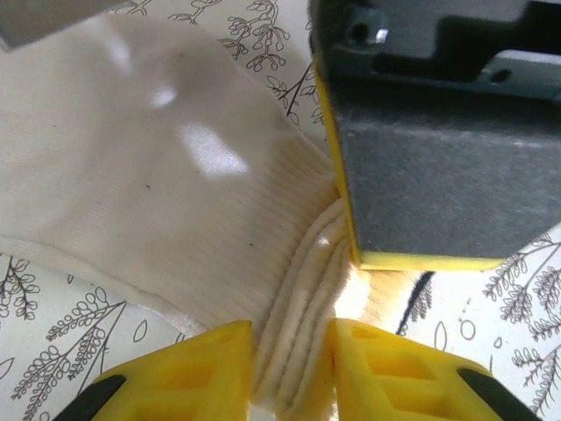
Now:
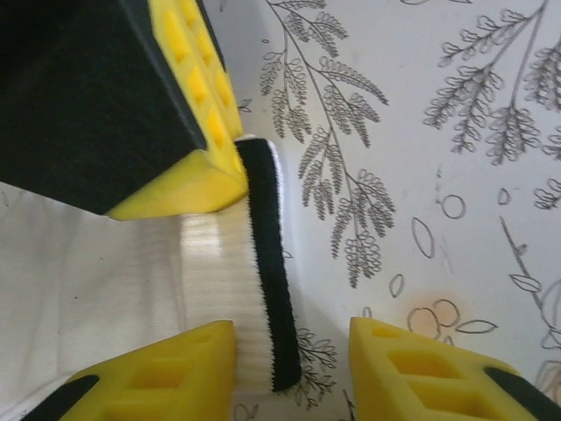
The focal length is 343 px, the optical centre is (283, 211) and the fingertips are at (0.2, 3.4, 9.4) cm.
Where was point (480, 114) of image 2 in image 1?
[507, 280]
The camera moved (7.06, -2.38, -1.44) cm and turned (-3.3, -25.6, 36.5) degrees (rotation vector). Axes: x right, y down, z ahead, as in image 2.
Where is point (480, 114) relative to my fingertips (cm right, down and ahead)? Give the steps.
In image 1: (507, 280)
Lens distortion: small
Corrected for the turn = (507, 280) rotated by (3.3, 25.6, -36.5) degrees = (826, -9)
Shift in x = 826 - 480 = 346 px
Pixels from centre = 826 - 283 = 543 px
Depth = (focal length * move right - pixels from centre * move ahead) / shift = (343 * 7.06 - 543 * (-1.44)) / 346 = (2421.58 - (-781.92)) / 346 = 3203.5 / 346 = 9.3 cm
Right of the camera = (x - centre x) * depth / focal length = (480 - 283) * 9.3 / 343 = 5.3 cm
Down from the camera = (y - centre y) * depth / focal length = (114 - 211) * 9.3 / 343 = -2.6 cm
From the fingertips = (right, down, depth) - fingertips = (5.3, -2.6, 9.3) - (0.2, 3.4, 9.4) = (5.1, -6.0, -0.1) cm
Between the fingers? no
